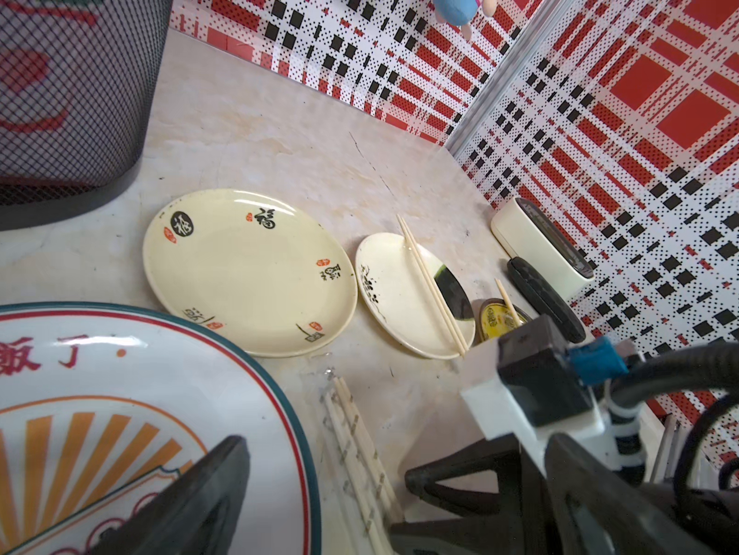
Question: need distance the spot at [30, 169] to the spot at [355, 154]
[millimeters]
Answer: about 365 mm

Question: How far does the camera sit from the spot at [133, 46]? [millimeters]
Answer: about 177 mm

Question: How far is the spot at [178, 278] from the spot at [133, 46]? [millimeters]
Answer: about 120 mm

